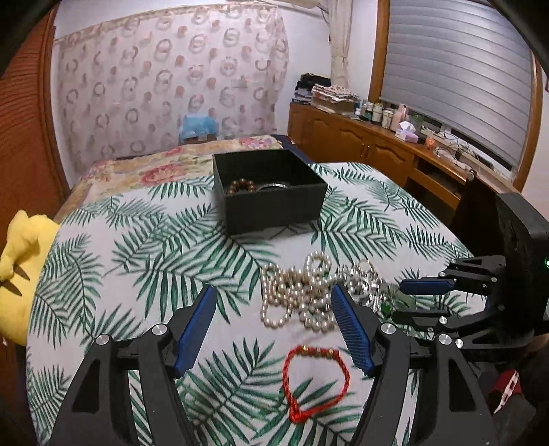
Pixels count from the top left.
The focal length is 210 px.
### Depth order question: does the spot at (206, 399) come after the spot at (281, 66) going away from the camera? Reply YES or NO.
NO

### The spot at (442, 265) closer than 20 cm to the lens? Reply YES or NO.
NO

### hey which is further back, the spot at (281, 153) or the spot at (349, 399)
spot at (281, 153)

